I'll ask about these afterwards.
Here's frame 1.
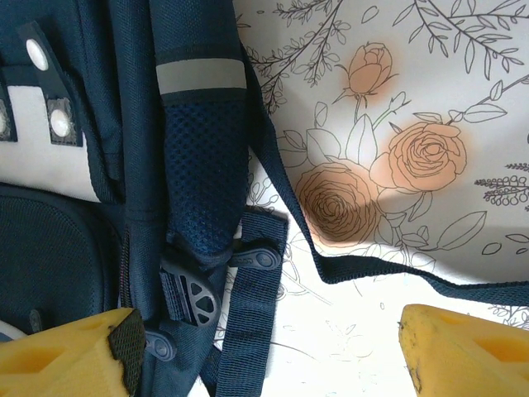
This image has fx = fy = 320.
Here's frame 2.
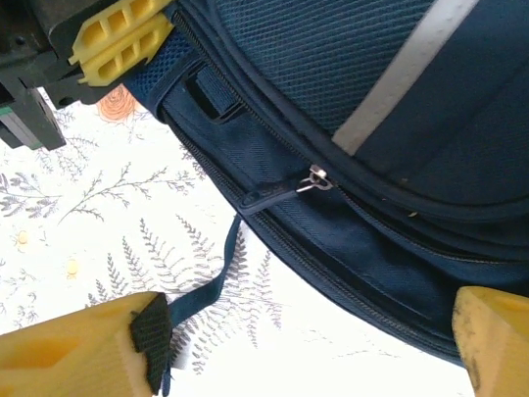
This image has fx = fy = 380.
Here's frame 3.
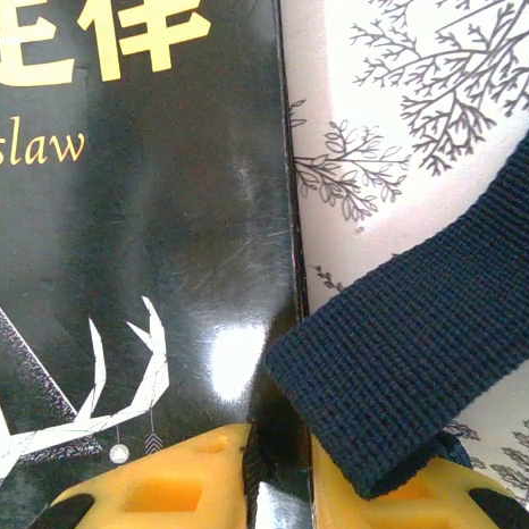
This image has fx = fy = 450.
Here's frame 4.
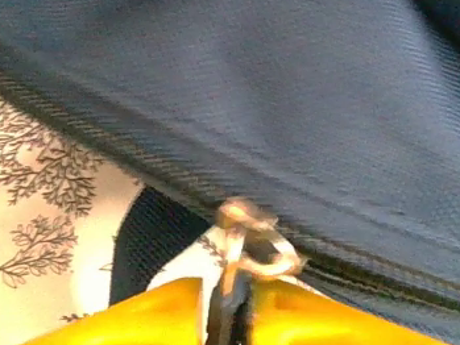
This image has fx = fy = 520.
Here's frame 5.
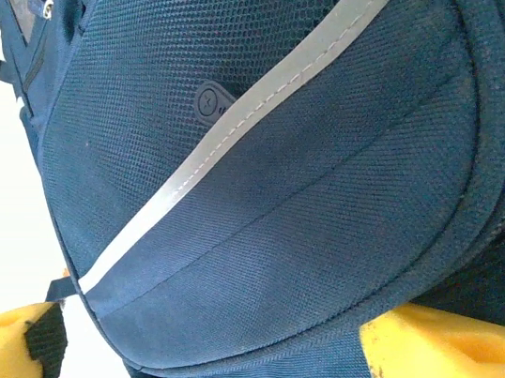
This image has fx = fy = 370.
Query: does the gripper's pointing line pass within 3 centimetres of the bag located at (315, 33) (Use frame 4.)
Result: no
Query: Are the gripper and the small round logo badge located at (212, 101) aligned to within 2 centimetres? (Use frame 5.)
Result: no
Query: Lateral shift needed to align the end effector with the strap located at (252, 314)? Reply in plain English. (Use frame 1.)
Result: The lateral move that lines the hand up with the strap located at (252, 314) is 0.8 centimetres to the left.
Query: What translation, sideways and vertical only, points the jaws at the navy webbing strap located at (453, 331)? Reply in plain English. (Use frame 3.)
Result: For a straight-on approach to the navy webbing strap located at (453, 331), shift the end effector 2.4 centimetres to the right and 3.7 centimetres up.
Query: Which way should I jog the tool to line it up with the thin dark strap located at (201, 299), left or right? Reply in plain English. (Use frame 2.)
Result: Horizontally, the thin dark strap located at (201, 299) is offset from the gripper to the left.
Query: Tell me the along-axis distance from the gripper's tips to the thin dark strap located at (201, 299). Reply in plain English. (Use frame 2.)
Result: The along-axis distance from the fingertips to the thin dark strap located at (201, 299) works out to 10.5 centimetres.
